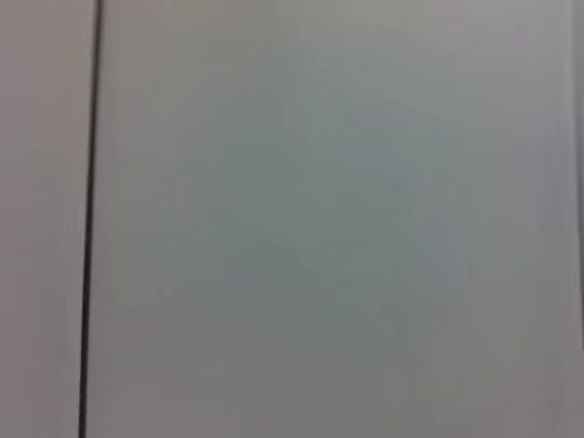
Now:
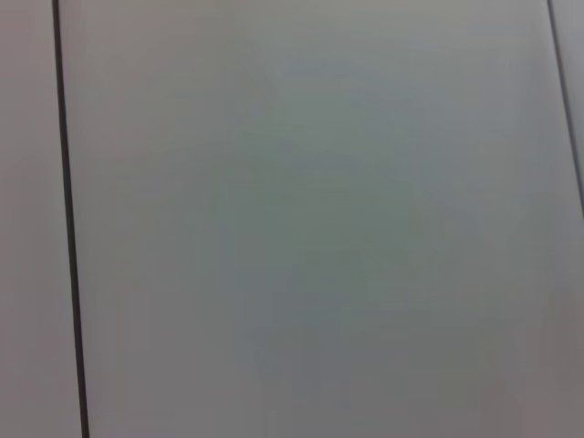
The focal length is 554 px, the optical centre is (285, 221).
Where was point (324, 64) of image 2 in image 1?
[364, 137]
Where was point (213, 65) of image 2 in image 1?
[256, 130]
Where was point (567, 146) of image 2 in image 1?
[578, 238]
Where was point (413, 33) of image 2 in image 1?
[453, 112]
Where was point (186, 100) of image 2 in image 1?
[225, 166]
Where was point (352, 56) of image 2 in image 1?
[392, 131]
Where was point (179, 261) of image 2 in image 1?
[197, 337]
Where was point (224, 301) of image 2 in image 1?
[237, 382]
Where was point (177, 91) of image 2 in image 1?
[217, 156]
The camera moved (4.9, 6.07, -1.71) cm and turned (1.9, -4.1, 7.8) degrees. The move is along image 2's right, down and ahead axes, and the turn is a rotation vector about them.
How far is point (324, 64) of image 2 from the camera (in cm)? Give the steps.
Match in image 1: (364, 137)
Lens distortion: small
Corrected for the turn = (364, 137) rotated by (-1.9, 4.1, -7.8) degrees = (393, 142)
Disparity in y = 142 − 64 = 78 px
Pixels from centre = 142 − 221 = -79 px
Depth = (focal length × move down − pixels from centre × move ahead) ÷ disparity = (554 × 6.07 − (-79) × (-1.71)) ÷ 78 = (3362.78 − 135.09) ÷ 78 = 3227.69 ÷ 78 = 41.4 cm
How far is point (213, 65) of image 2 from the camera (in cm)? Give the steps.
Match in image 1: (256, 130)
Lens distortion: small
Corrected for the turn = (256, 130) rotated by (-1.9, 4.1, -7.8) degrees = (285, 151)
Disparity in y = 151 − 65 = 86 px
Pixels from centre = 151 − 221 = -70 px
Depth = (focal length × move down − pixels from centre × move ahead) ÷ disparity = (554 × 6.07 − (-70) × (-1.71)) ÷ 86 = (3362.78 − 119.7) ÷ 86 = 3243.08 ÷ 86 = 37.7 cm
